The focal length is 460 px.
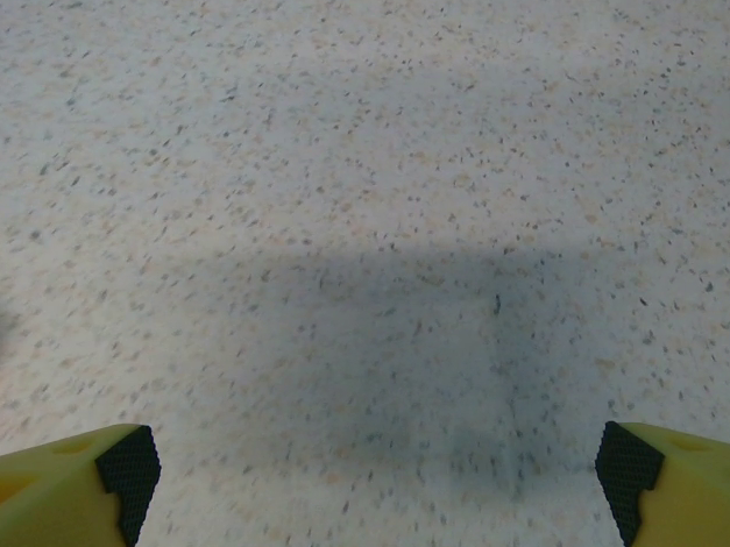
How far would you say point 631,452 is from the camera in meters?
0.081

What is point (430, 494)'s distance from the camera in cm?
15.5

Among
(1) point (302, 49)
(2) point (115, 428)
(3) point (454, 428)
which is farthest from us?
(1) point (302, 49)

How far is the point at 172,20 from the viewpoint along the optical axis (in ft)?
0.751

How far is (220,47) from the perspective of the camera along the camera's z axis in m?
0.223

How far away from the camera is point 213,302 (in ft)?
0.587

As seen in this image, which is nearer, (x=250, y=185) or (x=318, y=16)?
(x=250, y=185)

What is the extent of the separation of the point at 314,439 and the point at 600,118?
0.612 ft

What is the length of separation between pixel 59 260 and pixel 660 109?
0.892 feet

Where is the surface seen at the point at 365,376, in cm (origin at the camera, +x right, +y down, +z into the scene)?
(0.0, 3.8, 16.9)

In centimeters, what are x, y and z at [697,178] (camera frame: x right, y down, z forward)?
(14.5, -4.1, 19.6)

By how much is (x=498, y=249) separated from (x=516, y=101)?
2.98 inches

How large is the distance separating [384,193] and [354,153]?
24 mm

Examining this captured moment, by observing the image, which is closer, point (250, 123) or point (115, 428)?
point (115, 428)

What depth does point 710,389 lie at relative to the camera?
16.6 cm

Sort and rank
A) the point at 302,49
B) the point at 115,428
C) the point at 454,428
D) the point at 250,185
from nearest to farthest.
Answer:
the point at 115,428, the point at 454,428, the point at 250,185, the point at 302,49

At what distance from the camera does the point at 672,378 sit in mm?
167

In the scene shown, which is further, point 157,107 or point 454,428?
point 157,107

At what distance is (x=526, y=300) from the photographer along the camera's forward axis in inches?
7.01

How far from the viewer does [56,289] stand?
0.595 feet

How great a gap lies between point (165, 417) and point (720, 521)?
0.525ft

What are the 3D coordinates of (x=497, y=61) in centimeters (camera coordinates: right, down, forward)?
(6.4, -10.2, 21.8)
